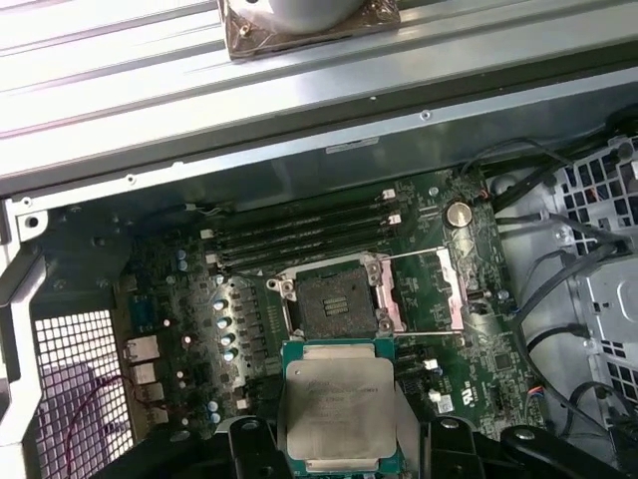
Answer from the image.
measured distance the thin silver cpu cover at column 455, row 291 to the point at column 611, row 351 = 13 cm
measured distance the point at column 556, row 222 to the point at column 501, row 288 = 8 cm
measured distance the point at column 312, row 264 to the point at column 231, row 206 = 8 cm
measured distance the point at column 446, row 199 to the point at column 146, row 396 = 29 cm
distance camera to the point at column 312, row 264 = 32 cm
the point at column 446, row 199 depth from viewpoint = 33 cm
